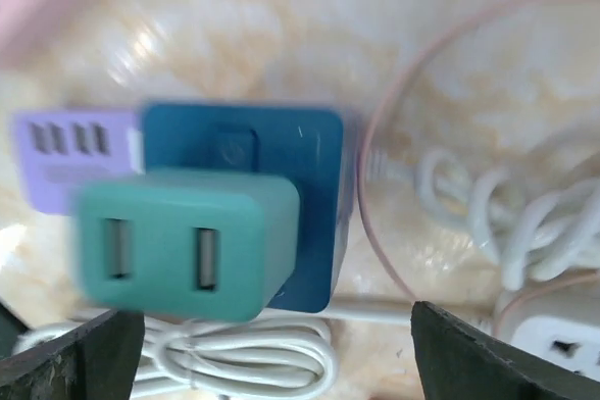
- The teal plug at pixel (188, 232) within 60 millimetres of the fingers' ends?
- No.
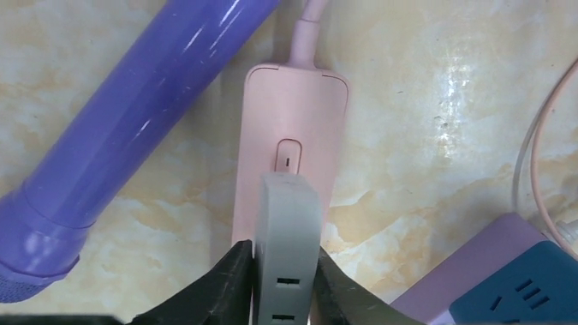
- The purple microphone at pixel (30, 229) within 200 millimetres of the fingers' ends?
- Yes.
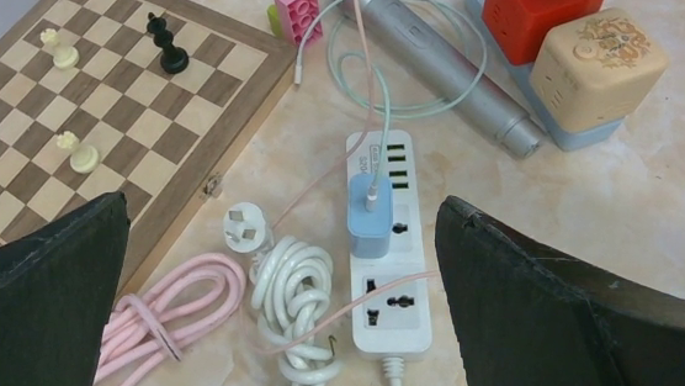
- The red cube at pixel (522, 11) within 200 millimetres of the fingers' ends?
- No.
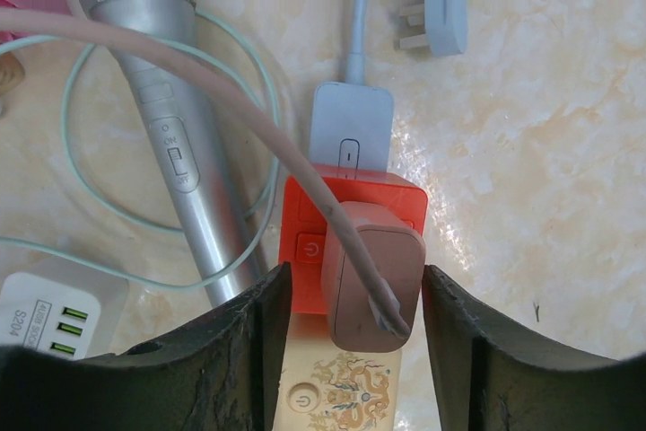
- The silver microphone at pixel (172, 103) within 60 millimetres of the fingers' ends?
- No.
